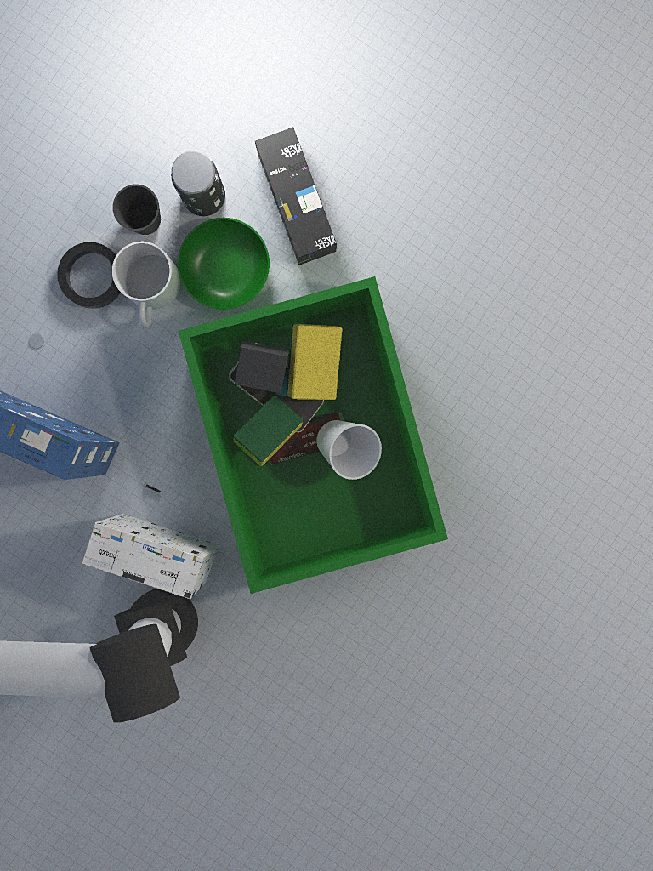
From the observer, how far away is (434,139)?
1.75 metres

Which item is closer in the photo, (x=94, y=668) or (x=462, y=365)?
(x=94, y=668)

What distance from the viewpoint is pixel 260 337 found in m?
1.74

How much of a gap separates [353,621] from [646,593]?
47.8 centimetres

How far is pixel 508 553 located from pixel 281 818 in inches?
22.27

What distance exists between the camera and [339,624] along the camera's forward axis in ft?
5.71

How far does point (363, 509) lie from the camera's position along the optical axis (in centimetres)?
173.8

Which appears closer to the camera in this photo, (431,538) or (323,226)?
(431,538)

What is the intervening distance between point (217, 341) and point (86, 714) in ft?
2.10

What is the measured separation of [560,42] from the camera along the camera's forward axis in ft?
5.74

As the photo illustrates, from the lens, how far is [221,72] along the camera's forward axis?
68.89 inches

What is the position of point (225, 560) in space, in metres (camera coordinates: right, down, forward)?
(-0.163, 0.203, 1.740)

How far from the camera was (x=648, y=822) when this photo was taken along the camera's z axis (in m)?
1.74

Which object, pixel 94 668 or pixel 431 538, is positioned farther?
pixel 431 538

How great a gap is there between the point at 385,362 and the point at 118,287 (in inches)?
16.70

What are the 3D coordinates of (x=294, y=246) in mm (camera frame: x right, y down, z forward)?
(-50, -296, 1678)

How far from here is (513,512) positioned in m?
1.74
